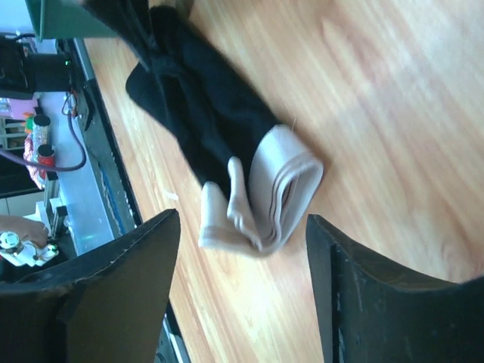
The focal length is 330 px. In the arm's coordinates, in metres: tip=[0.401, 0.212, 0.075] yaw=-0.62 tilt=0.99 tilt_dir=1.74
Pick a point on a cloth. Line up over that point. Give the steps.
Cloth: pixel (256, 169)
Going straight down, the gripper lands at: (322, 192)
Gap right in the image ≈ -0.041 m
Gap up in the image ≈ 0.009 m
Image right, in the arm's axes = (cos(yaw), sin(yaw)) = (cos(-0.62), sin(-0.62)) = (0.814, -0.581)
Image up, in the arm's axes = (-sin(yaw), cos(yaw)) = (0.581, 0.814)
Move = gap right × image right + gap up × image up = -0.041 × (0.814, -0.581) + 0.009 × (0.581, 0.814) = (-0.028, 0.031) m
Goal = tip + move = (0.401, 0.212) + (-0.028, 0.031) = (0.373, 0.243) m
Distance to move = √((-0.028)² + 0.031²) = 0.042 m
Lined up to begin with (within 0.02 m)? 0.042 ≥ 0.02, so no
